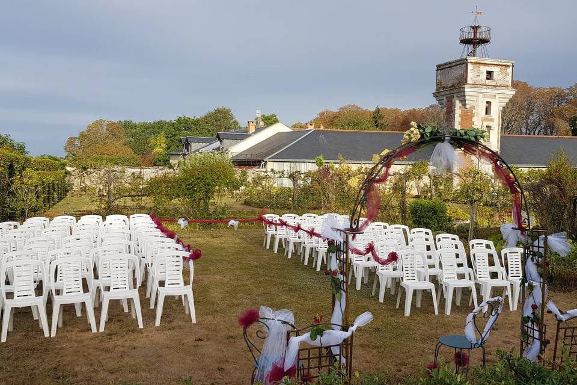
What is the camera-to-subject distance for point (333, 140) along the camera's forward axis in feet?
113

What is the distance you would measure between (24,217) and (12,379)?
1181cm

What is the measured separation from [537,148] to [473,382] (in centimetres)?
3576

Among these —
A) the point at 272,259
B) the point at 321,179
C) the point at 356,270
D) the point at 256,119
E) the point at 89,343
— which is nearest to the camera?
the point at 89,343

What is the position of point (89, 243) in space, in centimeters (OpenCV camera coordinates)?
(-320, 82, 764)

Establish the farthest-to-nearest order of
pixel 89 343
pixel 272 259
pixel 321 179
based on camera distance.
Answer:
pixel 321 179 → pixel 272 259 → pixel 89 343

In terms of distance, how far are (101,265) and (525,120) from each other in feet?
188

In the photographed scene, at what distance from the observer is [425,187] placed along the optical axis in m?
22.3

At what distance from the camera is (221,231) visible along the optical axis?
15.0 meters

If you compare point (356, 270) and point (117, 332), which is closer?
point (117, 332)

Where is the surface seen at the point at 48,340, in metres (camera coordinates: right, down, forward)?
(-2.96, 1.82, 5.85)

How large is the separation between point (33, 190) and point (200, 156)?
33.2ft

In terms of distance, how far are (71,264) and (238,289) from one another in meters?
3.03

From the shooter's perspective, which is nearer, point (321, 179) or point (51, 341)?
point (51, 341)

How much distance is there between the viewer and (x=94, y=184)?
16.8 m

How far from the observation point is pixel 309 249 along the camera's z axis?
11.0 metres

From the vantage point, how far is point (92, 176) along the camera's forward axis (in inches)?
655

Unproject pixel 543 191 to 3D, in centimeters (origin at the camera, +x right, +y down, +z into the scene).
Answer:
(592, -2, 1102)

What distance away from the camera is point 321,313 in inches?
274

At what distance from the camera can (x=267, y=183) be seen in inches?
794

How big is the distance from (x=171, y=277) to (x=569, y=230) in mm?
8595

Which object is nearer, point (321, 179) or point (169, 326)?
point (169, 326)

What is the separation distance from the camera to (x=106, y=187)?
52.0 feet
